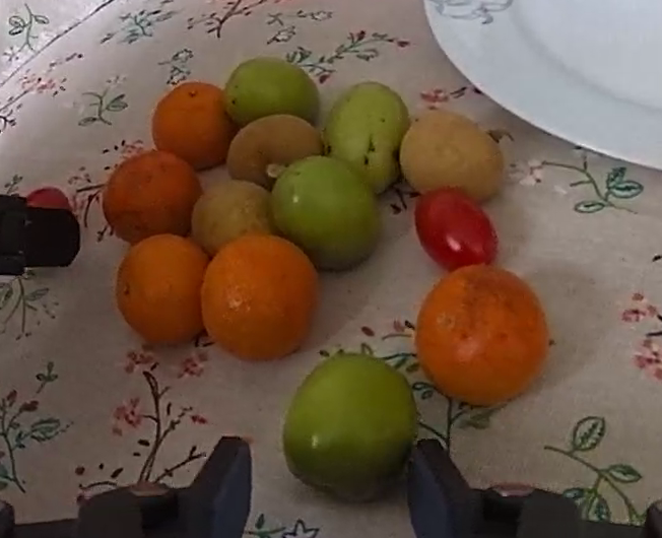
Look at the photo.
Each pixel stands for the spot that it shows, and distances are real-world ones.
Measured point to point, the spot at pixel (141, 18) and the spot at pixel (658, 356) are 29.6 centimetres apart.
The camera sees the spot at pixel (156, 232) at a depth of 23.3 centimetres.
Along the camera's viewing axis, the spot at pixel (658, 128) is 20.8 centimetres out.
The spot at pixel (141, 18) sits 35.9 centimetres from the camera.
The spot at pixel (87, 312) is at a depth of 23.6 centimetres.
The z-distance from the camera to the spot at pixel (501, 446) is 17.0 centimetres.
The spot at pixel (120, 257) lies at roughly 24.8 centimetres from the camera.
